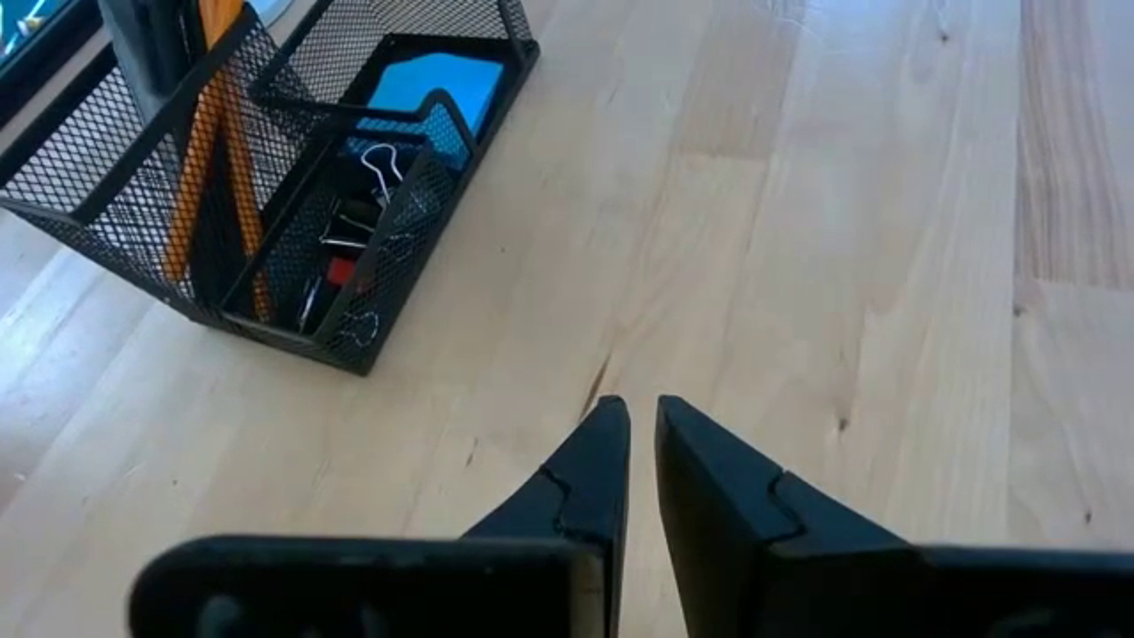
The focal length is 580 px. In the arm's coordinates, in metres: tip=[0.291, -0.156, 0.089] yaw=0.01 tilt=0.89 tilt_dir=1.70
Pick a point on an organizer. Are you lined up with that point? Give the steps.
Organizer: pixel (116, 179)
Where the gripper would land, going straight down: (645, 528)
Gap right in the image ≈ -0.168 m
Gap up in the image ≈ 0.100 m
Image right, in the arm's axes = (cos(yaw), sin(yaw)) = (cos(0.01), sin(0.01)) = (1.000, 0.010)
Image up, in the arm's axes = (-sin(yaw), cos(yaw)) = (-0.010, 1.000)
Move = gap right * image right + gap up * image up = -0.168 * (1.000, 0.010) + 0.100 * (-0.010, 1.000) = (-0.169, 0.098) m
New position = tip + move = (0.291, -0.156) + (-0.169, 0.098) = (0.122, -0.058) m
Distance to move = sqrt((-0.169)^2 + 0.098^2) = 0.195 m
Lined up (within 0.02 m)? 0.195 >= 0.02, so no
